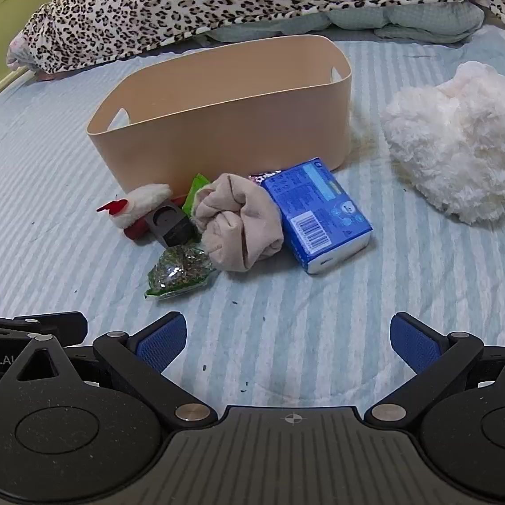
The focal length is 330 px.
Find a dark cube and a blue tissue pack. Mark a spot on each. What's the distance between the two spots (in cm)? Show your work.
Dark cube: pixel (170, 225), depth ~ 29.1 cm
Blue tissue pack: pixel (317, 211), depth ~ 28.3 cm
Gap across the image ~ 13.3 cm
Depth gap = 29.1 - 28.3 = 0.8 cm
Distance = sqrt(gap across the image**2 + depth gap**2) = sqrt(13.3**2 + 0.8**2) = 13.3 cm
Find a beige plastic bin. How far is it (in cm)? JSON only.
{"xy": [223, 109], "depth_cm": 27.9}
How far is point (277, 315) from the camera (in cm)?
26.7
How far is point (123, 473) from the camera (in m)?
0.038
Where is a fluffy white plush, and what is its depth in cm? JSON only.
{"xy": [459, 140], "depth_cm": 26.7}
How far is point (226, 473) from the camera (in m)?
0.043
